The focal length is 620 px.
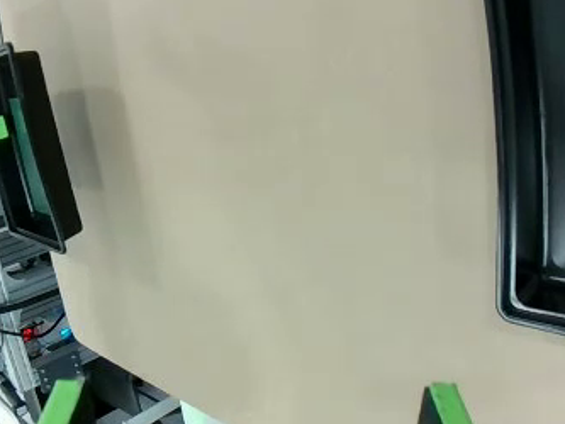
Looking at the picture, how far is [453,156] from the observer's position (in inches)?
11.98

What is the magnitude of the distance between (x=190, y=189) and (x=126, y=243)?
0.136 meters

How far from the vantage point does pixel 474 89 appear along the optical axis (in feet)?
0.934

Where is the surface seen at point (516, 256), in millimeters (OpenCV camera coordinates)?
(107, 20, 266)

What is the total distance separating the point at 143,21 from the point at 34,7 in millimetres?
201

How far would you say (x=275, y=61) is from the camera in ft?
1.213

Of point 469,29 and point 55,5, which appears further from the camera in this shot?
point 55,5

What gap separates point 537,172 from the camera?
26.5 cm

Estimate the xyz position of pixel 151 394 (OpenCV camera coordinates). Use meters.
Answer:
(-0.534, 0.751, 2.405)

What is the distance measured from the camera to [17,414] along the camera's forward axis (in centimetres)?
163.3

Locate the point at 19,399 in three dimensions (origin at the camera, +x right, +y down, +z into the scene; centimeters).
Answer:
(-79.2, 56.6, 167.3)

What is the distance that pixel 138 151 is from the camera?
0.510 m

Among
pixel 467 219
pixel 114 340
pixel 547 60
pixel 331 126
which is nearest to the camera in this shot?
pixel 547 60

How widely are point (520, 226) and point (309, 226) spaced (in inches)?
6.16

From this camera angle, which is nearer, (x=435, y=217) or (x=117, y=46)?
(x=435, y=217)

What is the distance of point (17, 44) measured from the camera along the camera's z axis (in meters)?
0.629

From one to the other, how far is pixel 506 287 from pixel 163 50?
0.991 ft

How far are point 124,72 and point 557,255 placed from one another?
1.198 feet

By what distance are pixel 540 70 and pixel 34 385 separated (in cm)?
179.1

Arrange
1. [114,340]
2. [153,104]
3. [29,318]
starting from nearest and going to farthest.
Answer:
[153,104] < [114,340] < [29,318]

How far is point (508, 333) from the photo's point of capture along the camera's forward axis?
0.309 m

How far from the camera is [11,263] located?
66.81 inches
